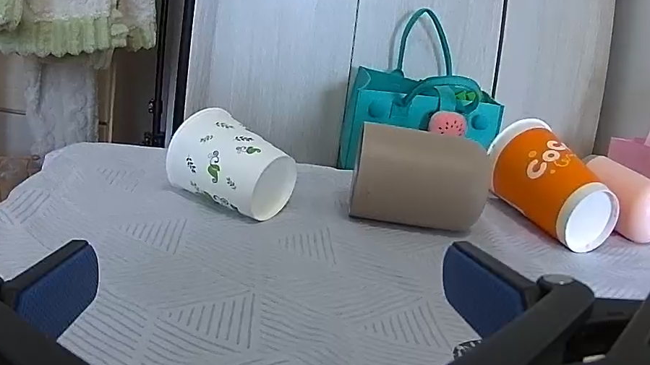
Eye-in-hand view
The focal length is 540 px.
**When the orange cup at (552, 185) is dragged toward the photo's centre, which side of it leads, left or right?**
left

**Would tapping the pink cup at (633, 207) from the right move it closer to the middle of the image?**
yes

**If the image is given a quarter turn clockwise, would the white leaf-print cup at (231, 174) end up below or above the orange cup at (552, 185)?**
above

